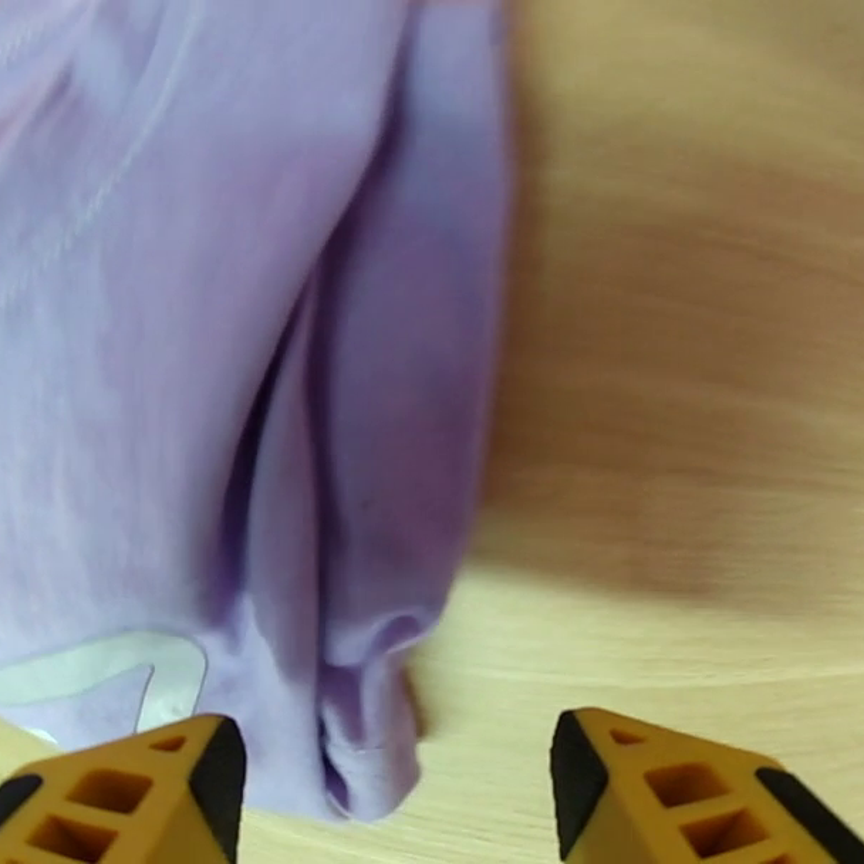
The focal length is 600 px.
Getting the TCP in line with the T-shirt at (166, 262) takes 4.8 cm left and 6.7 cm up.
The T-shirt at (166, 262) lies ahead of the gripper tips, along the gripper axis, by 6.2 cm.
